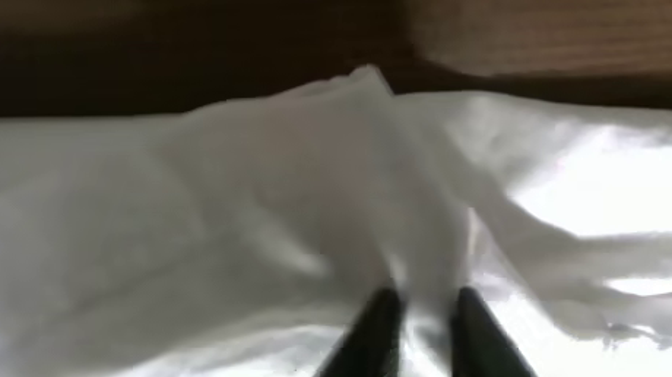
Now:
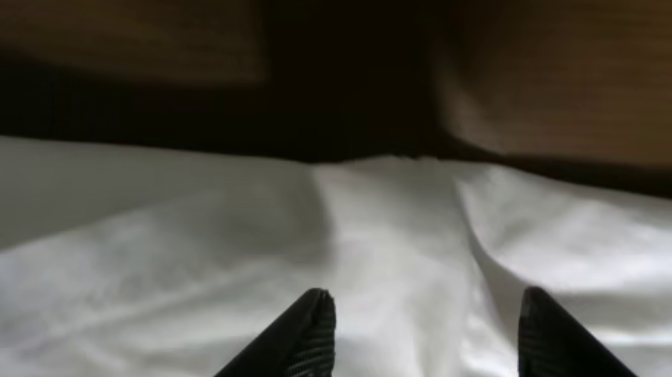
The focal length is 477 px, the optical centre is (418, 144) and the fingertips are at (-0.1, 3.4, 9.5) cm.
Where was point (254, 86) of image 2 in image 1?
[129, 21]
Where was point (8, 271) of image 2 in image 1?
out of view
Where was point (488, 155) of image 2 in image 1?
[469, 80]
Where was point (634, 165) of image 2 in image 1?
[656, 75]
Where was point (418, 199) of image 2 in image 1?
[372, 144]
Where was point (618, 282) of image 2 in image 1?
[642, 222]
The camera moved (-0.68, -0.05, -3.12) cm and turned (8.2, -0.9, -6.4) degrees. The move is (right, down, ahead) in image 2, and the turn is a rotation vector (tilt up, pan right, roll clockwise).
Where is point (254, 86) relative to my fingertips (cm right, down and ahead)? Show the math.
In image 1: (129, 21)
Lens distortion: small
Without the rotation = (129, 21) rotated by (-8.2, 0.9, 6.4) degrees = (159, 63)
Shift in x = 159 - 254 = -95 px
Pixels from centre = 159 - 418 = -259 px
Depth = (focal length * move right - pixels from centre * move ahead) / shift = (477 * (-0.68) - (-259) * (-3.12)) / (-95) = (-324.36 - 808.08) / (-95) = -1132.44 / (-95) = 11.9 cm
Right of the camera = (x - centre x) * depth / focal length = (254 - 418) * 11.9 / 477 = -4.1 cm
Down from the camera = (y - centre y) * depth / focal length = (86 - 144) * 11.9 / 477 = -1.4 cm
From the fingertips = (right, down, depth) - fingertips = (-4.1, -1.4, 11.9) - (-0.1, 3.4, 9.5) = (-4.0, -4.8, 2.4) cm
Would closing now pinch that exact spot? no
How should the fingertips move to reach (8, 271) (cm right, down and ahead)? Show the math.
In image 1: out of view, so can't triangulate
Depth ~ 12.8 cm
Right of the camera ~ -11.2 cm
Down from the camera ~ 3.5 cm
From the fingertips = (right, down, depth) - fingertips = (-11.2, 3.5, 12.8) - (-0.1, 3.4, 9.5) = (-11.1, 0.1, 3.3) cm
Would closing now pinch that exact spot? no
